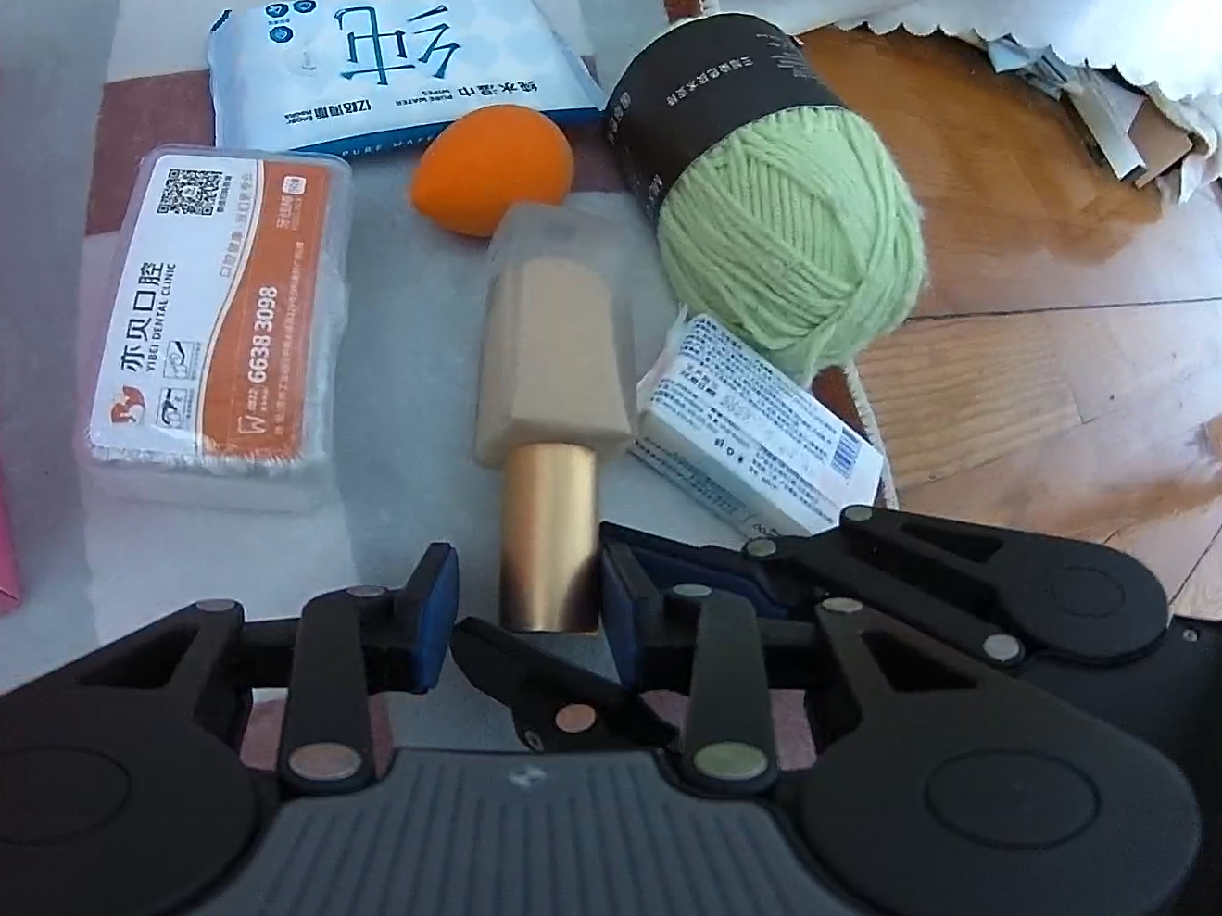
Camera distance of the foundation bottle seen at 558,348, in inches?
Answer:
6.6in
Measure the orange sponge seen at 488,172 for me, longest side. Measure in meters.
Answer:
0.047m
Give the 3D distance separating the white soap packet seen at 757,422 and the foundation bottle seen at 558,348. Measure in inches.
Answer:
2.5in
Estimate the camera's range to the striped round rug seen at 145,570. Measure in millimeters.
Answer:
147mm
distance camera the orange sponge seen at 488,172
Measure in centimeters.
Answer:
18.1cm
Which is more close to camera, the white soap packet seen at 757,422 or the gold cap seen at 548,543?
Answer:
The gold cap
